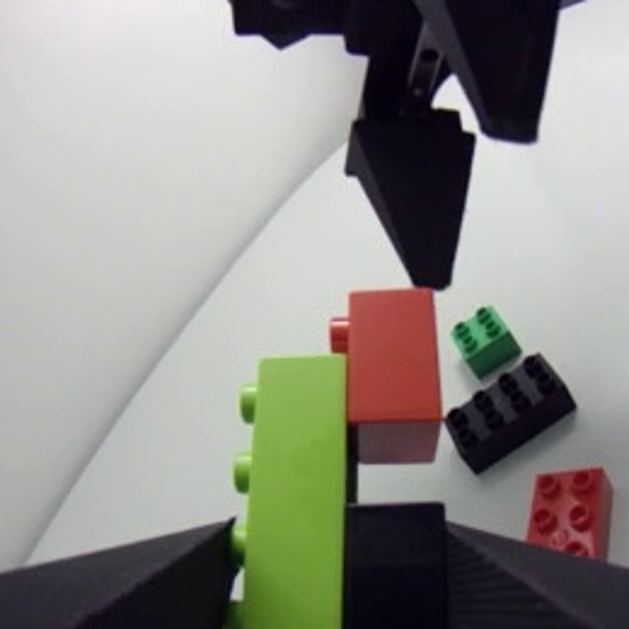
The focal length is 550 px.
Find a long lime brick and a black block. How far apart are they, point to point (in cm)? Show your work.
Long lime brick: at (291, 475), depth ≈ 10.9 cm
Black block: at (516, 407), depth ≈ 25.6 cm
Difference across the image ≈ 9.9 cm
Depth difference = 25.6 − 10.9 = 14.7 cm
Distance = √(difference across the image² + depth difference²) = √(9.9² + 14.7²) = 17.7 cm
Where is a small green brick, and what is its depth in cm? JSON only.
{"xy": [485, 342], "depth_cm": 30.4}
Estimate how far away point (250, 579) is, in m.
0.100
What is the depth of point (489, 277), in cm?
37.2
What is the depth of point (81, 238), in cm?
66.6
